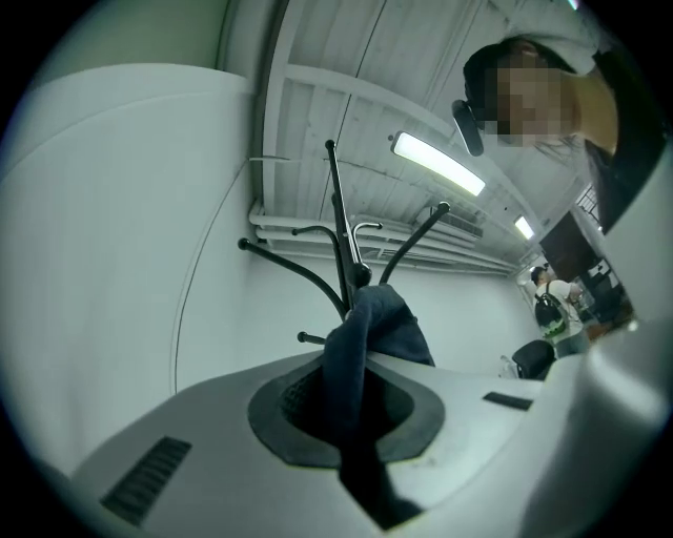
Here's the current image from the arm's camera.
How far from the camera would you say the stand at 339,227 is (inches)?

13.2 in

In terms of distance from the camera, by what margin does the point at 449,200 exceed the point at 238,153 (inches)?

35.9 in

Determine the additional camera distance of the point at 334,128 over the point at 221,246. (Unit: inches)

9.6 in

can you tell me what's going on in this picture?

a fisheye view of a white room shows dark fabric in an opening on a pale surface, with a black coat stand behind it and a person wearing a cap leaning in at the upper right.

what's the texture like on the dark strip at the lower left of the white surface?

ribbed, with slanted ridges

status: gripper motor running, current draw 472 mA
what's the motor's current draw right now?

the gripper motor is drawing 472 mA.

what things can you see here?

there's a black coat stand, some dark blue fabric, a pale surface with a dark-rimmed opening, ceiling lights, white pipes, a person in a cap and another person with a backpack.

